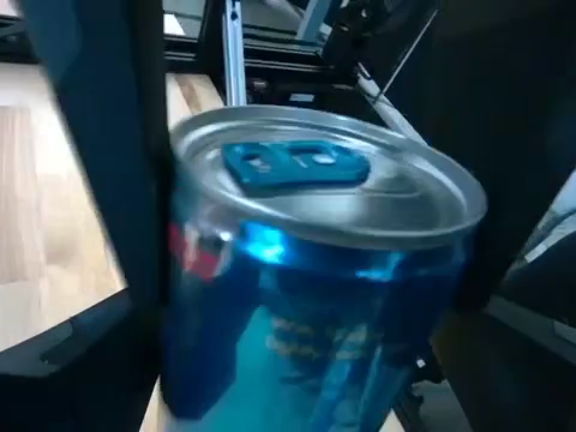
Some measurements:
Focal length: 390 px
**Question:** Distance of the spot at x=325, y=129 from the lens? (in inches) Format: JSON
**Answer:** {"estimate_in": 3.3}

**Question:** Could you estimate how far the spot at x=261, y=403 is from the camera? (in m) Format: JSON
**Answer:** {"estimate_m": 0.069}

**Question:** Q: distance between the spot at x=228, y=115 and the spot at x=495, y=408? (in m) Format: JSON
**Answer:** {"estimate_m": 0.079}

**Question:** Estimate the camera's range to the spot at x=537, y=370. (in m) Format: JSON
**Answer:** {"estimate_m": 0.069}

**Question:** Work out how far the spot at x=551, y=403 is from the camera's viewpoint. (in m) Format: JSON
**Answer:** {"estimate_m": 0.066}

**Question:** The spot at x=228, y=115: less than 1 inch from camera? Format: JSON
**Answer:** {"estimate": false}

